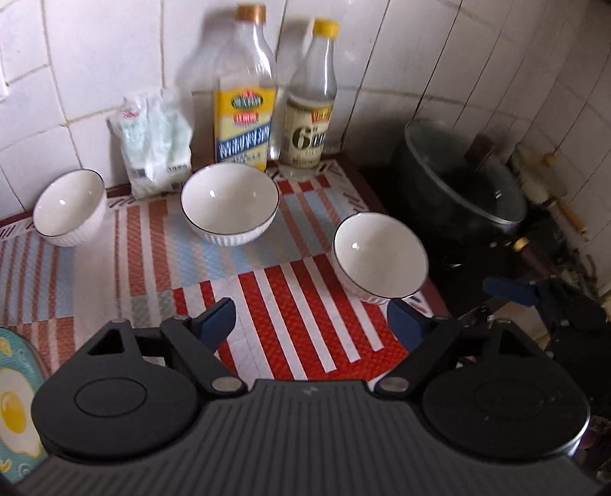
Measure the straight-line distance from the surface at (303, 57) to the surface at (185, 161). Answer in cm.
roughly 21.7 cm
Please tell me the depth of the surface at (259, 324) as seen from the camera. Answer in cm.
roughly 29.7 cm
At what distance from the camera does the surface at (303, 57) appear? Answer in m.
roughly 0.340 m
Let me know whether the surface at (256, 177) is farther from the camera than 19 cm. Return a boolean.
true
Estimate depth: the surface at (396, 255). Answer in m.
roughly 0.344 m
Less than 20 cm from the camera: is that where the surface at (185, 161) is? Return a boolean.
false
